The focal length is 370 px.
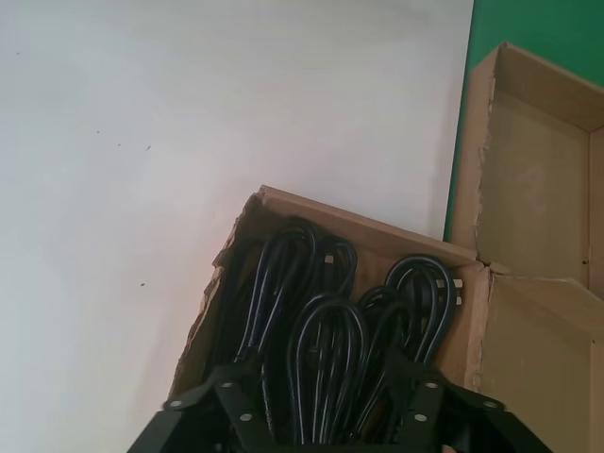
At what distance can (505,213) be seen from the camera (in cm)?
37.4

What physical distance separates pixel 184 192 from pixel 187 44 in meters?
0.138

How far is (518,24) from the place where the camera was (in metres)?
0.472

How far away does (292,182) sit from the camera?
1.041ft

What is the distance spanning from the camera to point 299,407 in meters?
0.222

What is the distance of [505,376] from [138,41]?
40.8 cm

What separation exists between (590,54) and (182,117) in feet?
1.795

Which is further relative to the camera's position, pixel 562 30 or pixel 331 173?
pixel 562 30

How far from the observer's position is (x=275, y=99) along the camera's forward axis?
335 mm

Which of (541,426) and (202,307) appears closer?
(202,307)

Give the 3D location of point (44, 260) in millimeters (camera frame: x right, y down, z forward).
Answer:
(-175, 21, 247)

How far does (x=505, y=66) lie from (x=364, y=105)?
167 millimetres

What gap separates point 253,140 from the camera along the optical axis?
12.48 inches

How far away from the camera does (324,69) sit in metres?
0.361

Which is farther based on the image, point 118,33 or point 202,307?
point 118,33

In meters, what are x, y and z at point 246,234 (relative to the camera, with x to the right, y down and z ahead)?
(-0.042, 0.004, 0.275)

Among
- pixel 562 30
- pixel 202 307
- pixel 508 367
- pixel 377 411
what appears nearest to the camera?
pixel 202 307

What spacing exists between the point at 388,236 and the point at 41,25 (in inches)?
12.55

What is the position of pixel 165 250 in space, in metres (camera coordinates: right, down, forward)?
(-0.102, 0.016, 0.271)

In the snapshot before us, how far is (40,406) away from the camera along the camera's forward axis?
8.83 inches

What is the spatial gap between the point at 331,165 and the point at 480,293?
163 mm

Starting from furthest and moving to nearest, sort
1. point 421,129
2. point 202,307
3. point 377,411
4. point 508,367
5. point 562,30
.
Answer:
point 562,30
point 421,129
point 508,367
point 377,411
point 202,307

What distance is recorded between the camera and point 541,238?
0.380m
